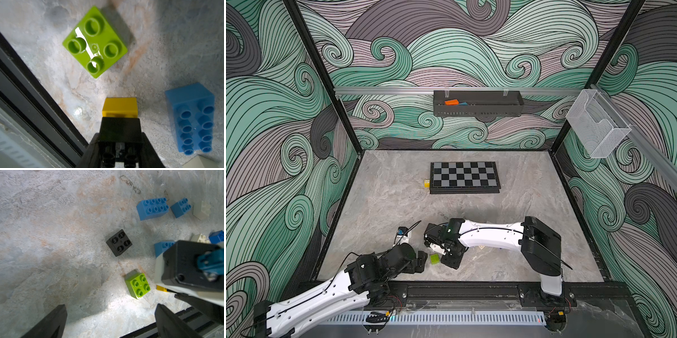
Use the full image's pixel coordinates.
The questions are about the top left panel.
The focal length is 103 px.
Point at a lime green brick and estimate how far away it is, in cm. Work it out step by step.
Pixel: (94, 42)
Endpoints: (76, 59), (112, 27)
Span in the image = sqrt((112 - 76)^2 + (59 - 27)^2) = 48 px
Actual span ≈ 3.0 cm
Depth = focal length * actual span / span in the image = 103 * 3.0 / 48 = 6.4 cm
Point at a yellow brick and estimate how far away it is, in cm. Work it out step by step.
Pixel: (119, 107)
Endpoints: (103, 107), (137, 107)
Span in the image = 137 - 103 = 34 px
Actual span ≈ 3.1 cm
Depth = focal length * actual span / span in the image = 103 * 3.1 / 34 = 9.4 cm
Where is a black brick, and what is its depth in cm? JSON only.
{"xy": [120, 128], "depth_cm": 7.8}
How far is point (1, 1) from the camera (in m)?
0.071
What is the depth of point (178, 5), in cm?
6.9
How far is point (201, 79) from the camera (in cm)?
9.2
